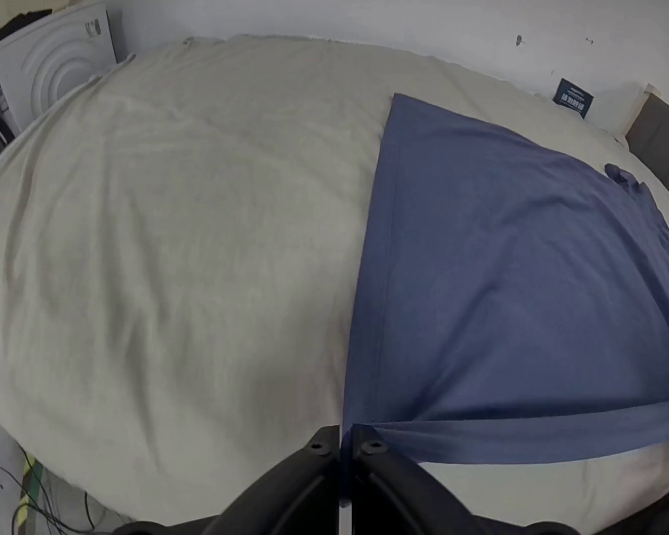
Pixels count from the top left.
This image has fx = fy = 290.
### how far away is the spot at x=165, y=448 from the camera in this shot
~4.9 in

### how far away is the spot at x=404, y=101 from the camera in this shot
~14.7 in

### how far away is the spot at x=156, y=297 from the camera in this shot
~6.9 in

